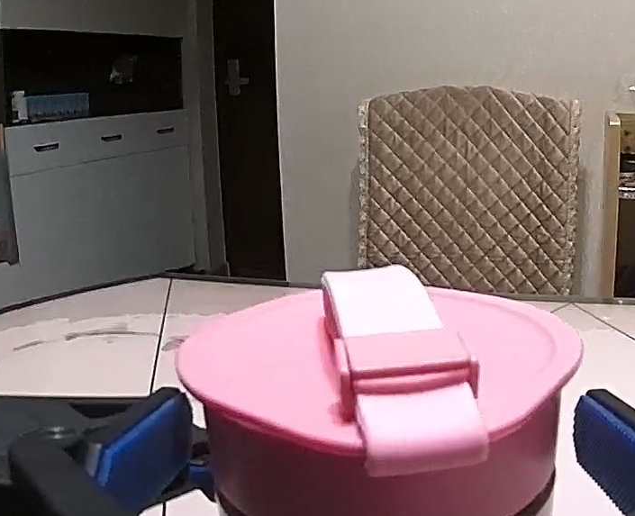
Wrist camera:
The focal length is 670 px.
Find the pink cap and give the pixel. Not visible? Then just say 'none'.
column 378, row 408
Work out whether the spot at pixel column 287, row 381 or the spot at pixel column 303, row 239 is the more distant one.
The spot at pixel column 303, row 239.
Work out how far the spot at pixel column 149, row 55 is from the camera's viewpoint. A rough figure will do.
About 3.1m.
